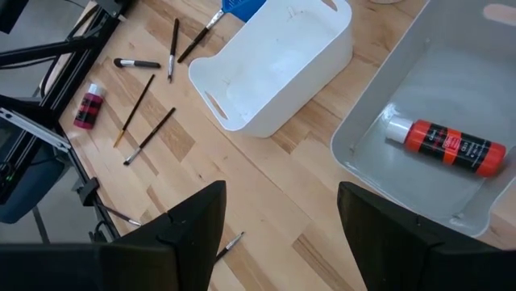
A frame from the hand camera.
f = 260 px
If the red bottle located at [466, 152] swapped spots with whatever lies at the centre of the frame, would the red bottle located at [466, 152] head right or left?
Left
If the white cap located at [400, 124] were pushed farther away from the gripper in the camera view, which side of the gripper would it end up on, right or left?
Right
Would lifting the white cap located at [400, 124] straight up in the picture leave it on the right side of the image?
Yes
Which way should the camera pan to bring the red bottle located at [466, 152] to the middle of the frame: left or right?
Right
